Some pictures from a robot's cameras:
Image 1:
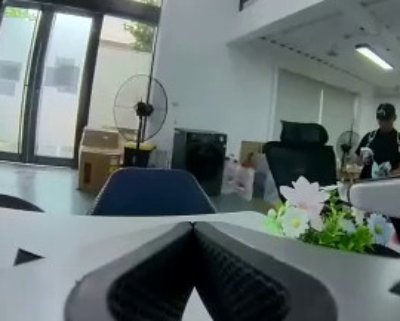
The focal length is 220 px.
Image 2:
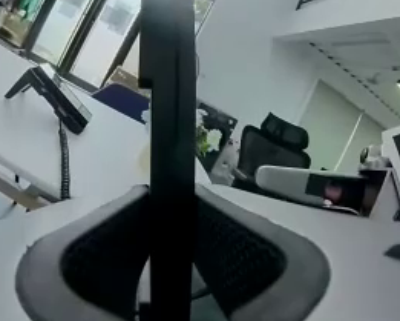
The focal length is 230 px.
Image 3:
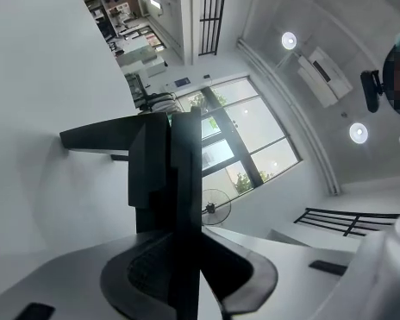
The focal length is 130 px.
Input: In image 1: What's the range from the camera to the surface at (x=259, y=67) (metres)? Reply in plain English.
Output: 3.67 meters from the camera.
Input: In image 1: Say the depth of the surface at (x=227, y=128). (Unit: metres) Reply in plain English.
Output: About 3.63 meters.
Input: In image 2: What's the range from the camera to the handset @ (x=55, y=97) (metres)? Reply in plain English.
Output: Depth: 0.45 meters.
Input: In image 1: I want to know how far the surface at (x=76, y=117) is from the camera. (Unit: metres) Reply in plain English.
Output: The camera is 2.95 meters from the surface at (x=76, y=117).
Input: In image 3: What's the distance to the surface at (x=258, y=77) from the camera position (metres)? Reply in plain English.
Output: Its depth is about 4.15 meters.
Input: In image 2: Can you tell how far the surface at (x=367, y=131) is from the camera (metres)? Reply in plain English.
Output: Roughly 4.58 meters.
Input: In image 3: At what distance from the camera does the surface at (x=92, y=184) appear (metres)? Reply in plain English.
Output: 0.13 meters, roughly.
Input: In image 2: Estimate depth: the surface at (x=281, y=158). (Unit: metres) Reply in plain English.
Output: Close to 1.49 meters.
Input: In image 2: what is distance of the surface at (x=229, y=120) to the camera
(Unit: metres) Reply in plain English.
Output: Its depth is about 3.06 meters.
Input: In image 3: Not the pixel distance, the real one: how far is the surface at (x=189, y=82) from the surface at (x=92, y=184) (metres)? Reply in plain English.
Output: They're about 4.40 meters apart.
